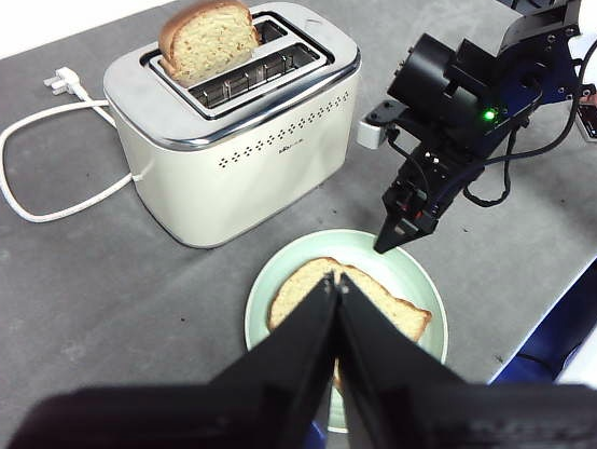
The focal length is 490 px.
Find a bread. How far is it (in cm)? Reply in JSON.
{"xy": [211, 36], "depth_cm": 48.6}
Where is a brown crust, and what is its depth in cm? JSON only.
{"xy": [172, 27], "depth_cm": 46.0}
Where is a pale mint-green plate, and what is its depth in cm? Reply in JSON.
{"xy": [396, 270], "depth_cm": 55.2}
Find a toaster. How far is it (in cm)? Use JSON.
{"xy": [223, 151], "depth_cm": 44.1}
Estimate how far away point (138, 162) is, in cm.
49.5
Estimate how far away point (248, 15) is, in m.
0.502
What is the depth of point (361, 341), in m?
0.092
